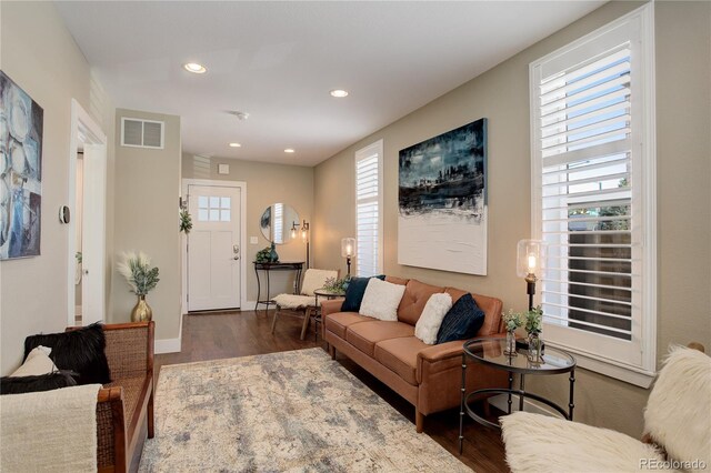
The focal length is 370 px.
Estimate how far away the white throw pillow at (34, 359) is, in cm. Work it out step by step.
Edges: (9, 376), (55, 364)
True size: about 20.9 cm
Apparent size = sqrt((55 - 9)^2 + (376 - 364)^2) = 48 px
Depth = focal length * true size / apparent size = 370 * 20.9 / 48 = 161.1 cm
